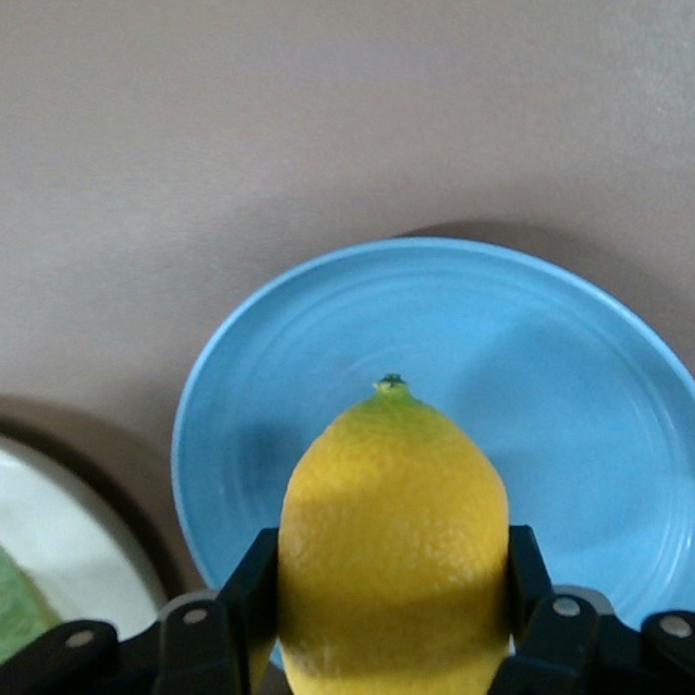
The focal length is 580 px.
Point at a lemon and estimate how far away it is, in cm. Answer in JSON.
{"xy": [394, 551], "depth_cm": 12.9}
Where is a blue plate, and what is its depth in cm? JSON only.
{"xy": [613, 411], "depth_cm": 19.9}
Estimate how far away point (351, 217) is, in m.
0.208
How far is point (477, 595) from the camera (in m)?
0.131
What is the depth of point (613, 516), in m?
0.211
